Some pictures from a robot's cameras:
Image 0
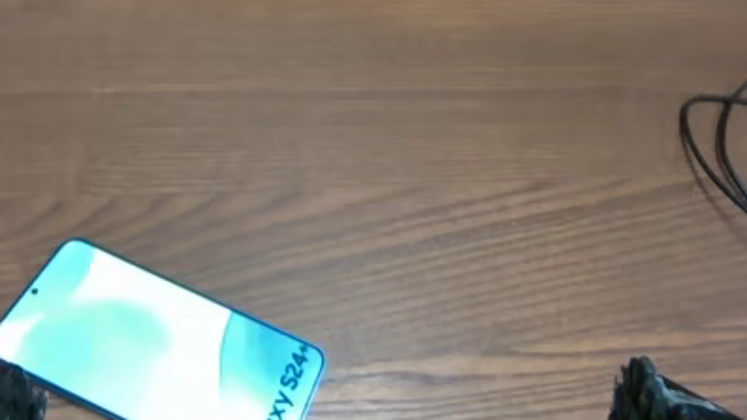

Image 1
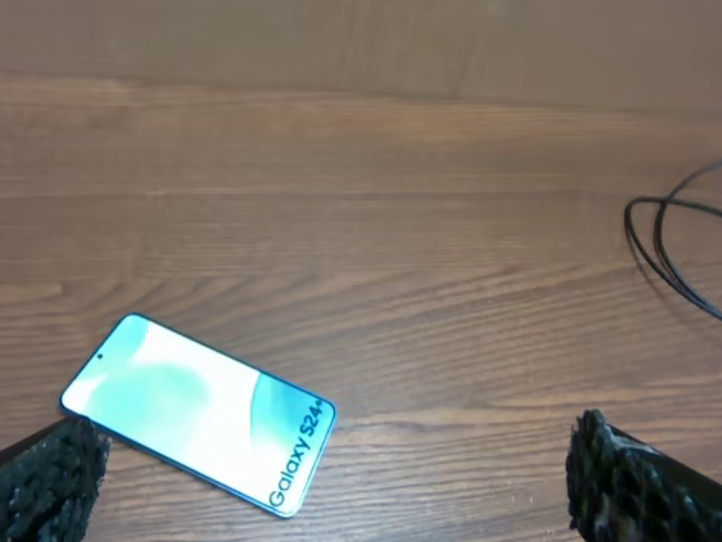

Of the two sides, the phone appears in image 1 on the left.
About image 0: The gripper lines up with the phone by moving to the left.
